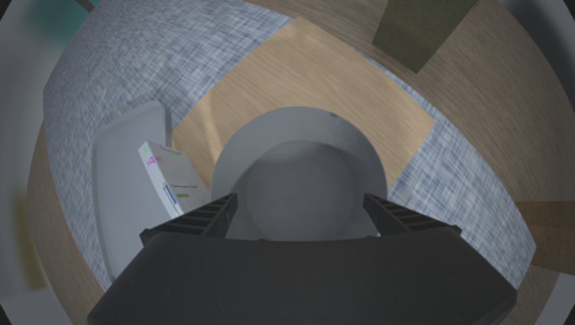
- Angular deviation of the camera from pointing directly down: 9 degrees
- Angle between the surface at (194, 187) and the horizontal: 90 degrees
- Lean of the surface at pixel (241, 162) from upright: 12 degrees
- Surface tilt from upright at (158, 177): 89 degrees
